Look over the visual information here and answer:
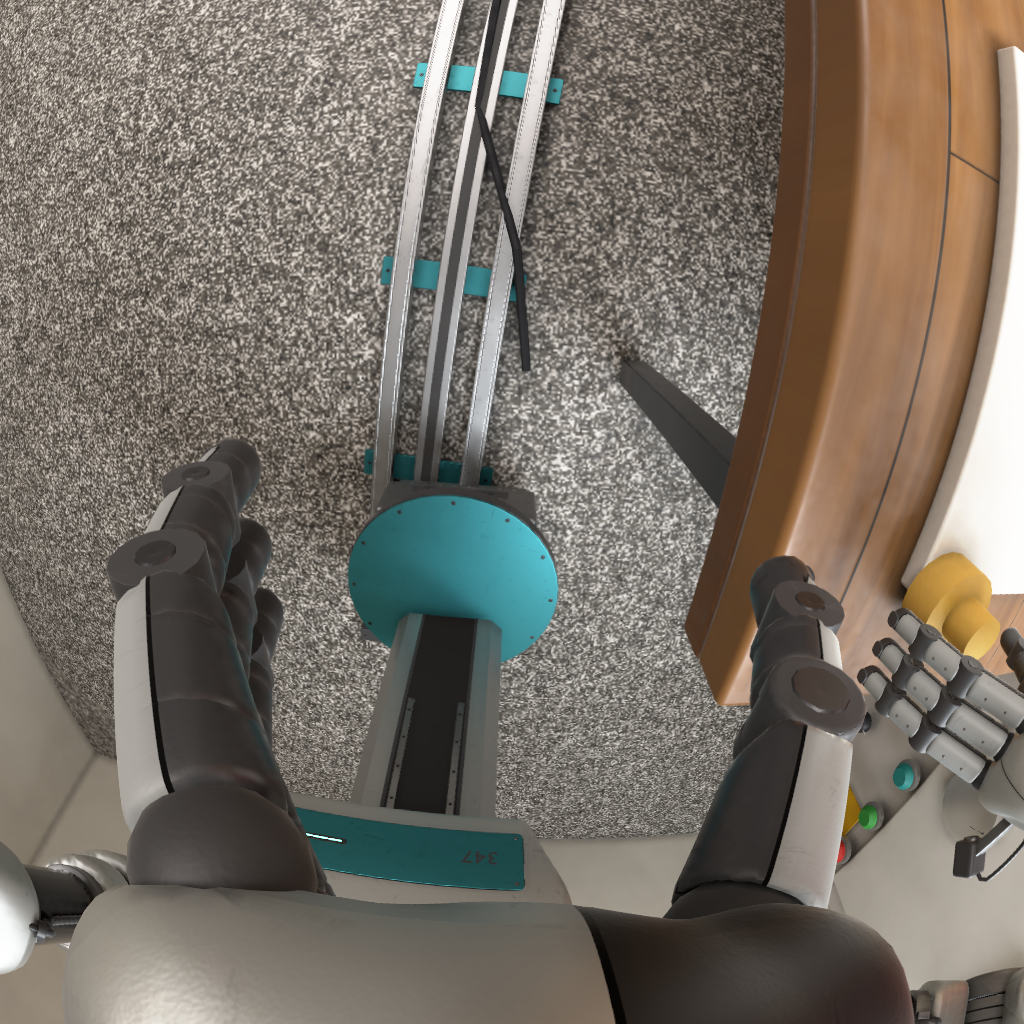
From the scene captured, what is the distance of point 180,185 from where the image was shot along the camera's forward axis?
870 mm

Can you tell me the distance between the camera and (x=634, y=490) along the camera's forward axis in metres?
1.213

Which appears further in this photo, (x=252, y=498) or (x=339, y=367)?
(x=252, y=498)

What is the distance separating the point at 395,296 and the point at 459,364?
0.202m

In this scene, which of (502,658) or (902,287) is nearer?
(902,287)

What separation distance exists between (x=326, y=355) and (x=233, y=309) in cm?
25.9

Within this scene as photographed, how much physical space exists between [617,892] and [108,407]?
8.071ft

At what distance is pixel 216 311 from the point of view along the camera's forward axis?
1.015 metres

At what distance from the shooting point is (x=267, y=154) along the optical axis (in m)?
0.858

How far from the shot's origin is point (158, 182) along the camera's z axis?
2.818 feet

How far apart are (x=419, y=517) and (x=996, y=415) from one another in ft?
2.905

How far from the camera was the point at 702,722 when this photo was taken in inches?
62.75

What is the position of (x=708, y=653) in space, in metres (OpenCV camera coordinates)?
(0.159, 0.114, 0.393)

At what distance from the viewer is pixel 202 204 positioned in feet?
2.943

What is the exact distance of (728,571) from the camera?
14.89 inches

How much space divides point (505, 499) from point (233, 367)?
0.712 meters

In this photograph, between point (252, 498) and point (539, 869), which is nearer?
point (539, 869)

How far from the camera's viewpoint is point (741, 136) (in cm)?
83.5

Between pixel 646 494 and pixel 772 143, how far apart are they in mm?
879

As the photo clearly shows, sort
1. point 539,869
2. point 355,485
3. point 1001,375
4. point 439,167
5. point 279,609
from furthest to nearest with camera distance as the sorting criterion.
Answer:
point 355,485 → point 439,167 → point 539,869 → point 1001,375 → point 279,609

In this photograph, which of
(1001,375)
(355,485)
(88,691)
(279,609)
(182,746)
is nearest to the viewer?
(182,746)

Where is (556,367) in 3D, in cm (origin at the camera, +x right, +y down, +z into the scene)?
(9.5, -30.8, 108.5)

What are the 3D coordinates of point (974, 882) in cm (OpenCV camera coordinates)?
(97.9, 78.5, 58.9)
